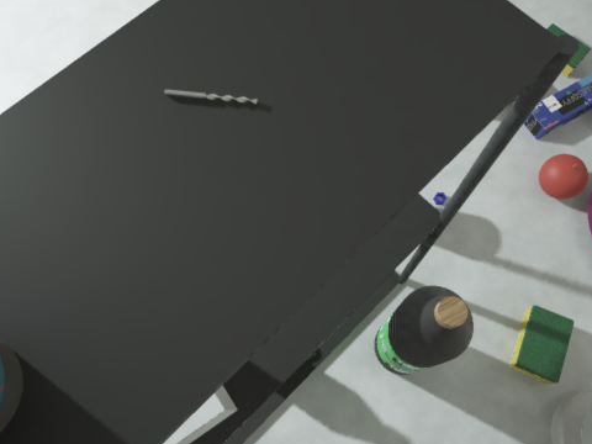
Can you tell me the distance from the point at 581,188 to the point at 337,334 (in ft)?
1.521

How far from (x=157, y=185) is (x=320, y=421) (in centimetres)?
60.2

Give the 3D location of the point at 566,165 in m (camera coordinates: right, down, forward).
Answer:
(0.438, -0.091, 0.825)

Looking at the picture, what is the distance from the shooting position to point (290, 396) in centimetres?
78.6

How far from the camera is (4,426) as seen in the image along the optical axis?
23.3cm

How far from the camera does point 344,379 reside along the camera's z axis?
2.598ft

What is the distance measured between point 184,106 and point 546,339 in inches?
27.43

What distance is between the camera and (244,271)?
0.254m

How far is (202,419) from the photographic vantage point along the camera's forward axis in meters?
0.432

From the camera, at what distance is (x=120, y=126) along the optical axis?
283mm

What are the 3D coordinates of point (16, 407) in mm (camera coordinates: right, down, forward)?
(-123, 82, 236)

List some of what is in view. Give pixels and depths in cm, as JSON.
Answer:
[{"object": "sponge", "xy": [542, 344], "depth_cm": 76.7}]

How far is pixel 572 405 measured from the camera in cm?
73.5

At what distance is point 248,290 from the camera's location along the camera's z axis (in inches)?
9.89
